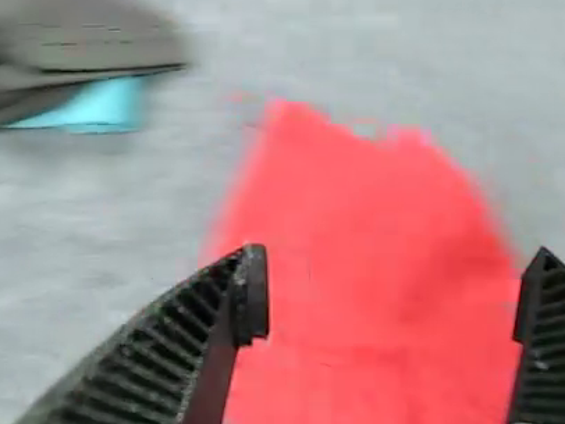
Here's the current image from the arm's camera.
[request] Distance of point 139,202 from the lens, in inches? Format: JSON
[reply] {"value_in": 10.8}
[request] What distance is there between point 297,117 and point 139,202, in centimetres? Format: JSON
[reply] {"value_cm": 8.2}
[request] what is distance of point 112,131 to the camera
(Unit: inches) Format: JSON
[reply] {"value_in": 10.9}
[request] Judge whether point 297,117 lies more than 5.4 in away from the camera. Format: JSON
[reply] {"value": true}
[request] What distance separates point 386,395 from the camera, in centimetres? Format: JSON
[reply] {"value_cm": 27.3}
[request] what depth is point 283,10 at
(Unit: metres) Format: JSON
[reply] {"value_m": 0.304}
